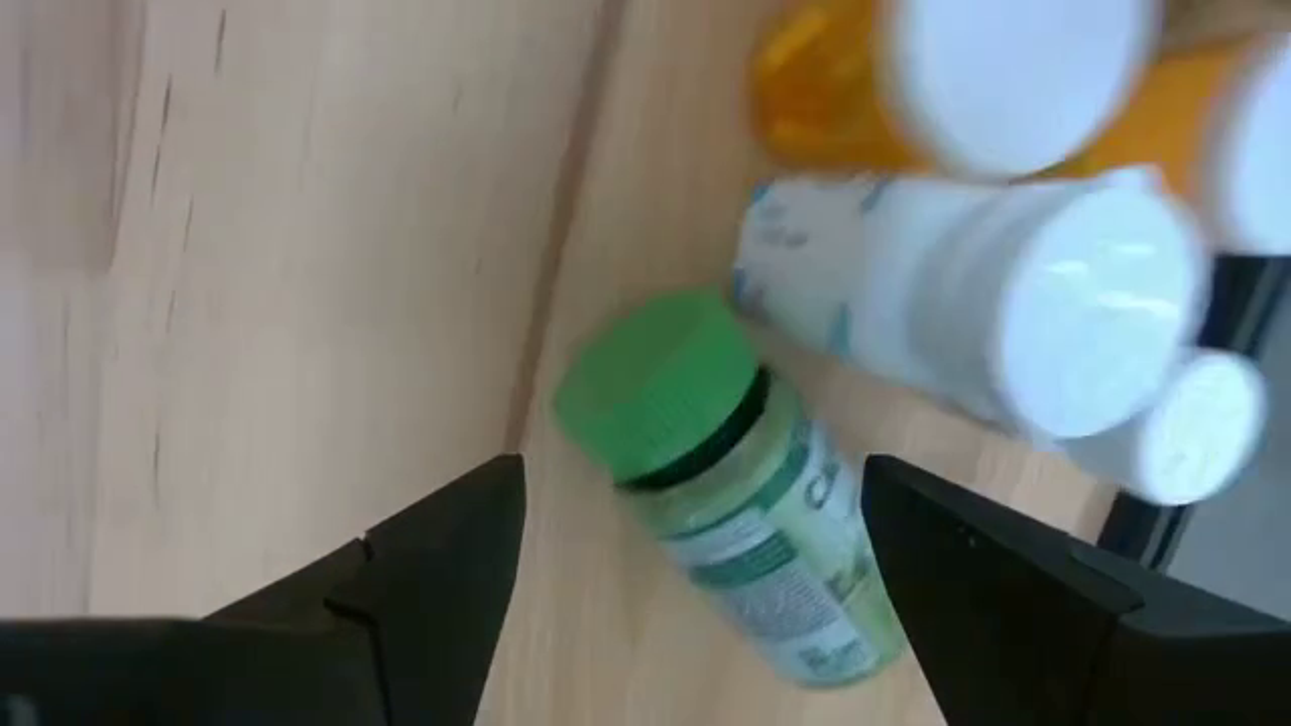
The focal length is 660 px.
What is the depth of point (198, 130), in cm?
17.1
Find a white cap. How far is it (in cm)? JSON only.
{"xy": [1177, 452], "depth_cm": 13.7}
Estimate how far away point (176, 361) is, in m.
0.183
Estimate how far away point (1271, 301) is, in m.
0.272
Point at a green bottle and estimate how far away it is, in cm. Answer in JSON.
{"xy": [678, 412], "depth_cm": 13.0}
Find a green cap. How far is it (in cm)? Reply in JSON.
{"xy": [660, 374], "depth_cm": 13.1}
